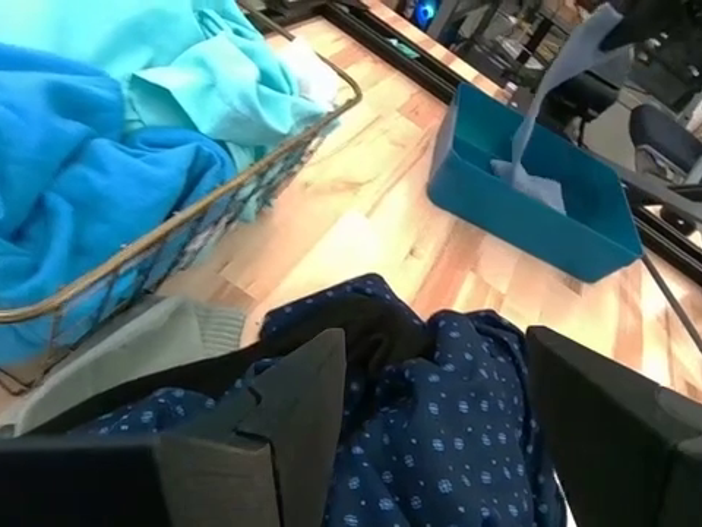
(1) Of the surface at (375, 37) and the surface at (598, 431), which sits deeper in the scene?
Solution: surface at (375, 37)
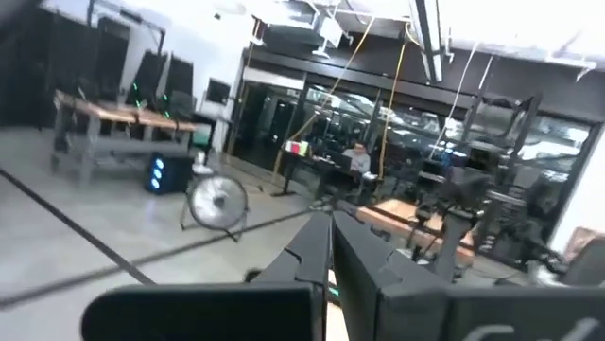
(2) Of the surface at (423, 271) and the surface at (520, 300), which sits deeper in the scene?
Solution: surface at (423, 271)
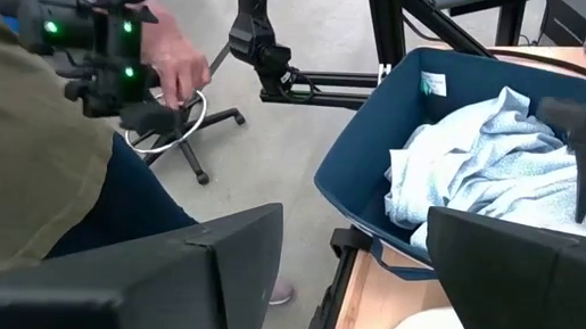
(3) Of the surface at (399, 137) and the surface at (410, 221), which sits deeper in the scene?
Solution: surface at (399, 137)
